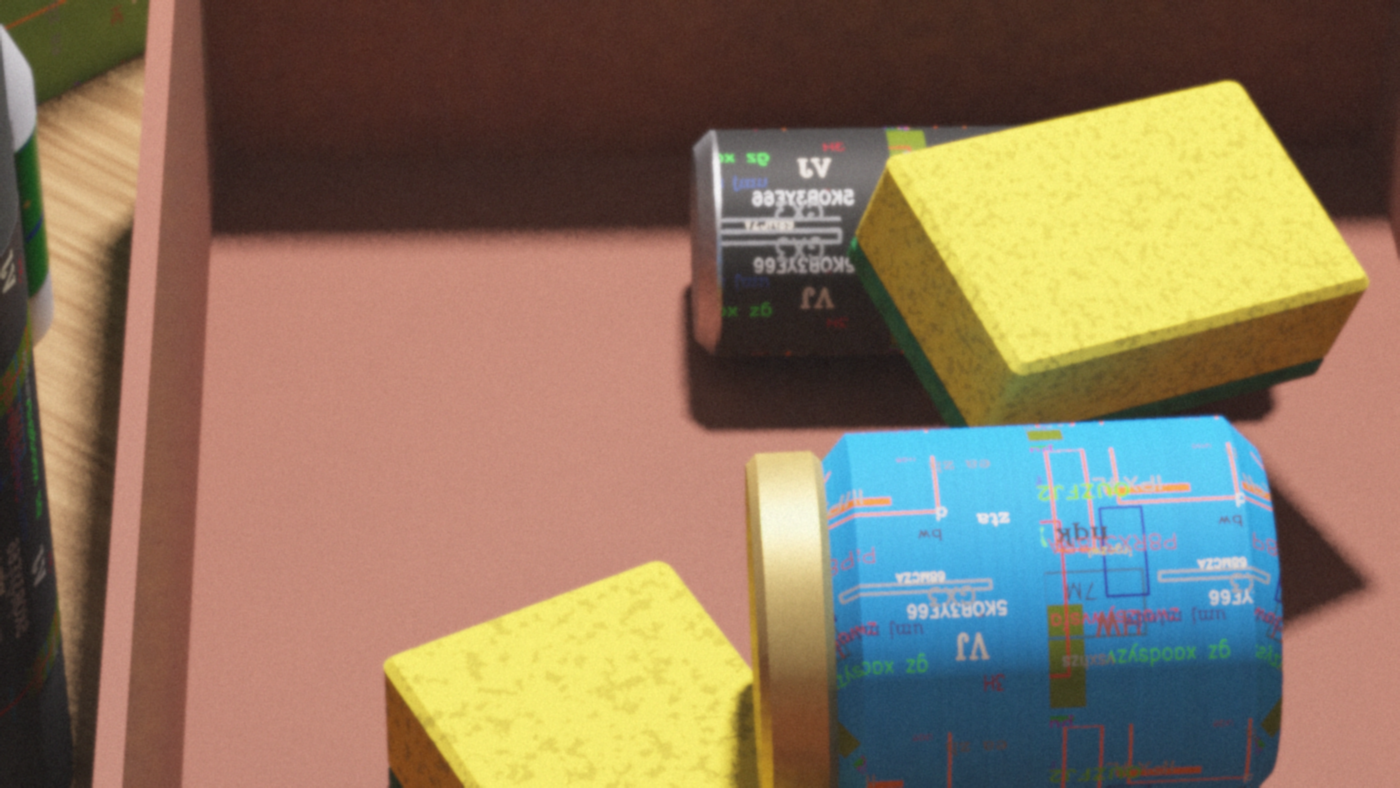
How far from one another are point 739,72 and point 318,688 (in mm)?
212

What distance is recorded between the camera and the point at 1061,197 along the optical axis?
101.2 centimetres

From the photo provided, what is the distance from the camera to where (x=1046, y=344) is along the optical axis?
3.230ft

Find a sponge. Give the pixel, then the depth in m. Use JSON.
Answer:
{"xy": [1106, 264], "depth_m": 1.003}

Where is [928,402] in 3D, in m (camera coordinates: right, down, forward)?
(0.054, 0.002, 1.092)

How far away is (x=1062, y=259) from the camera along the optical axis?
39.40 inches

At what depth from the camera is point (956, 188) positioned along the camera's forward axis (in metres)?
1.005

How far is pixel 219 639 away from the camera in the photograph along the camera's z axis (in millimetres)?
1029

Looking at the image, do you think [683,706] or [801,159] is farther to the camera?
[801,159]

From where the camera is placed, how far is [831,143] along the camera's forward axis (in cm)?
108.0

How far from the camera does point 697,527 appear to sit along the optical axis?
3.473 ft

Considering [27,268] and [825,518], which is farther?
[27,268]

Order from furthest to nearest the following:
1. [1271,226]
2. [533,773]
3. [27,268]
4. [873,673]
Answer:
[27,268]
[1271,226]
[533,773]
[873,673]

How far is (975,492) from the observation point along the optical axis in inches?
35.42

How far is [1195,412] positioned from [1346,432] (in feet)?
0.116

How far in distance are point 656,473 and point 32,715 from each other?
0.175m

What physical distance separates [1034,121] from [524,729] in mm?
271

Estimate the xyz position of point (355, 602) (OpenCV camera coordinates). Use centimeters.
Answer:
(-7.7, 4.7, 103.8)
